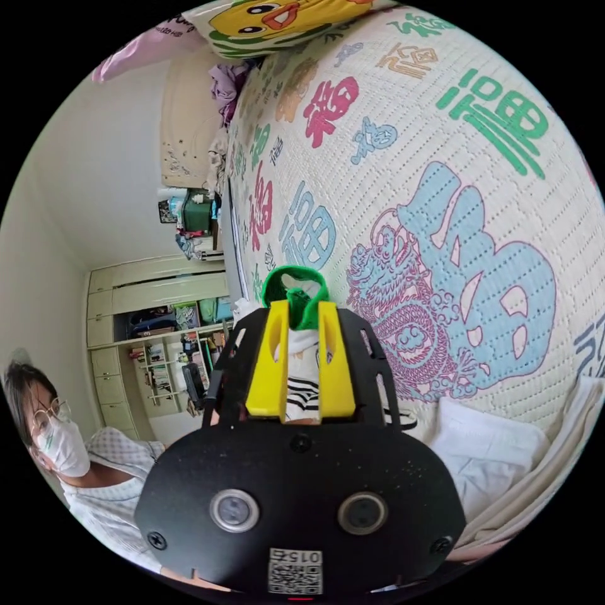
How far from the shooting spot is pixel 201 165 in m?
1.093

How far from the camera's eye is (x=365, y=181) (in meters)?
0.132

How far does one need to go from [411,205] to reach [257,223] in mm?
382

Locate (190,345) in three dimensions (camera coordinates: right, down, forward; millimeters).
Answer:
(-1650, 518, 2209)

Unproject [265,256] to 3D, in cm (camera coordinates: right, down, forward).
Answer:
(-8.8, -11.8, 37.9)

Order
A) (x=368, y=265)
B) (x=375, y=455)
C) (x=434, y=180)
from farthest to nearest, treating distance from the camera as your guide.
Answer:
1. (x=368, y=265)
2. (x=434, y=180)
3. (x=375, y=455)

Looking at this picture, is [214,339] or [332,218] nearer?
[332,218]

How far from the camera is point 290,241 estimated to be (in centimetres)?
27.0

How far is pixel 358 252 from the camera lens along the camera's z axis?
0.159m

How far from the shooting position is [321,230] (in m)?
0.199

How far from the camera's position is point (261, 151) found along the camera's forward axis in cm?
33.2

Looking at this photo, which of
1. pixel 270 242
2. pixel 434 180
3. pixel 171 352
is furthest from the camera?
pixel 171 352

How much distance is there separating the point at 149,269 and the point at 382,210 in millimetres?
3171

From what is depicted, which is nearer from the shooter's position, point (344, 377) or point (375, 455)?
point (375, 455)

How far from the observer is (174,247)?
2234 mm

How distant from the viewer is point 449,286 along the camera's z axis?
0.310ft

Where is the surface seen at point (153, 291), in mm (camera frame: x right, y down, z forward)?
(-2253, -264, 2069)

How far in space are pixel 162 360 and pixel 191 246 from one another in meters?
1.713

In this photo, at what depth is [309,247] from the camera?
0.227 m

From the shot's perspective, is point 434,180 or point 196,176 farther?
point 196,176

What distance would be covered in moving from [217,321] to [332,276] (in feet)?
8.461

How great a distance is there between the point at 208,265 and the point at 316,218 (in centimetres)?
281.9

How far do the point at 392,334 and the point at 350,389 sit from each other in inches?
3.69
